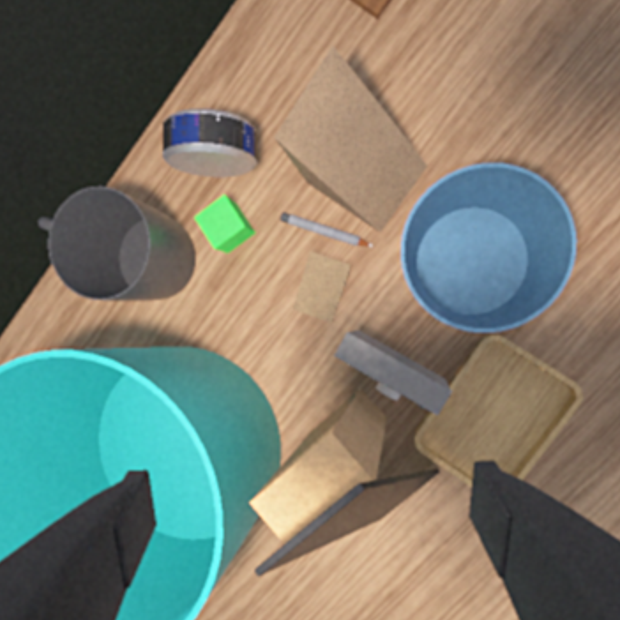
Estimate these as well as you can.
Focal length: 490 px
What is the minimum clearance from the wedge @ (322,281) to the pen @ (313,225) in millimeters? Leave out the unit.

19

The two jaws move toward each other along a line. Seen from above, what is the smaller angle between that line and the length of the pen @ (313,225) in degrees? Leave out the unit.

21

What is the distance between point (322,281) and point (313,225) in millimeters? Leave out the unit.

54

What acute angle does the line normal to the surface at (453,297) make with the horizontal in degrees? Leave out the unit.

89

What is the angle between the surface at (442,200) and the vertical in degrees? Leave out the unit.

8

